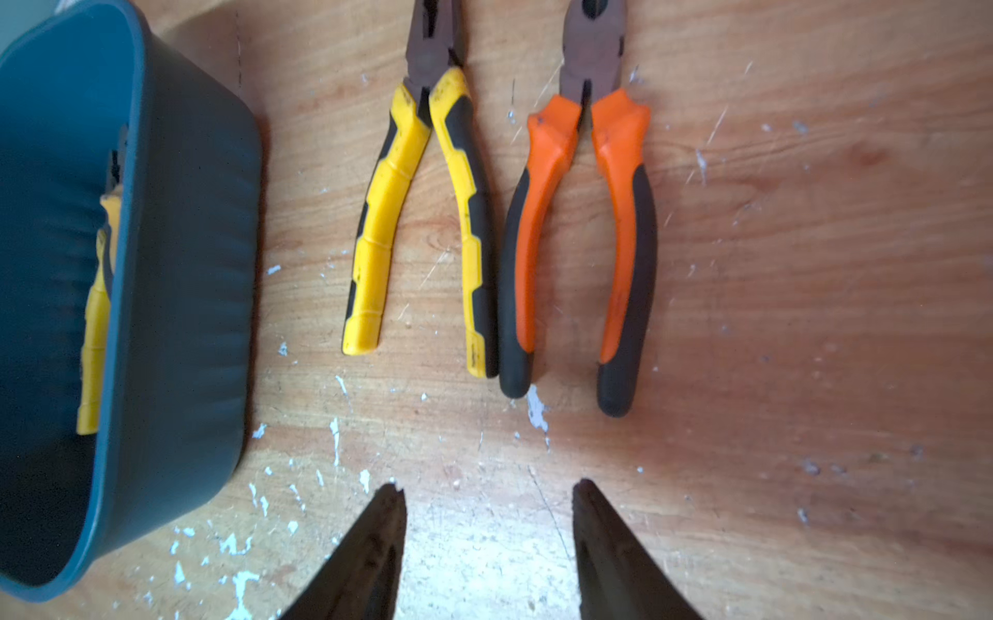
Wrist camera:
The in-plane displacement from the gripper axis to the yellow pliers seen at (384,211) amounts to 5 centimetres to the left and 5 centimetres up.
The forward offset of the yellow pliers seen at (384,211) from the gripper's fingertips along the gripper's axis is 10 centimetres.
